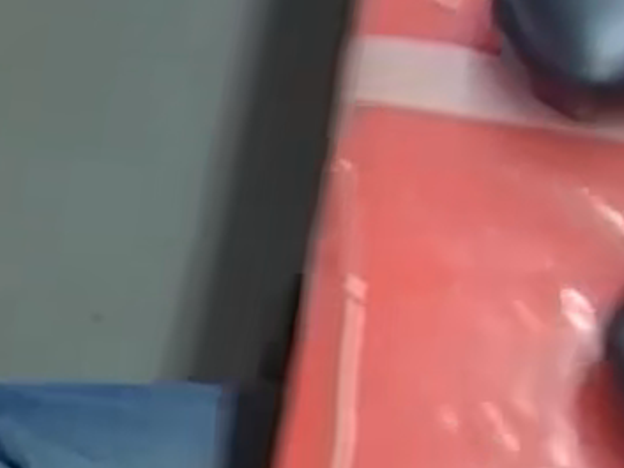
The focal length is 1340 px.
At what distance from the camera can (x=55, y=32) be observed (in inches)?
73.31

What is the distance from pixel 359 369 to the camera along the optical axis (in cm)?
28.3

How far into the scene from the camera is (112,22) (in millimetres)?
1803

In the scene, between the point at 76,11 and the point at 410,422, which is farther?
the point at 76,11

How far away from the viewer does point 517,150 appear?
1.001 ft

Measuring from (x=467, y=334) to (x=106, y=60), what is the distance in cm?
157.5

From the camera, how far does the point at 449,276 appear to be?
0.290 metres

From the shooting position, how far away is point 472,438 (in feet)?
0.894

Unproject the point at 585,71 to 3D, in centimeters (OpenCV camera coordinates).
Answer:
(6.0, -3.6, 29.4)

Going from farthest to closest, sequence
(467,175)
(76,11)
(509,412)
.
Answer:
1. (76,11)
2. (467,175)
3. (509,412)

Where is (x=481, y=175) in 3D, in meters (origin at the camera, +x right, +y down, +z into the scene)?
(0.038, -0.013, 0.303)

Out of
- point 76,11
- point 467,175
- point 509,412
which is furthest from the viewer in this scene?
point 76,11

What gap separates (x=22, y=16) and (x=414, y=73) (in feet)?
5.300

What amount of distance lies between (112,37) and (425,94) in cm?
152.9

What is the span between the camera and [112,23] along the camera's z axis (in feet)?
5.923

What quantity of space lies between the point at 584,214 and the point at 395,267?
4.3 cm

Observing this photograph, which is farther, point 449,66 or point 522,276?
point 449,66

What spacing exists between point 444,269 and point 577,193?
0.114 feet

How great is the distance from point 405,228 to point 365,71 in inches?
1.85

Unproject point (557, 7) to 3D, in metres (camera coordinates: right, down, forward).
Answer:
(0.054, -0.050, 0.294)

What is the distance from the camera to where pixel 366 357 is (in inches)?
11.14

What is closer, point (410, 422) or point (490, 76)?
point (410, 422)

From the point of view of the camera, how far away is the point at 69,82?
182.4 cm
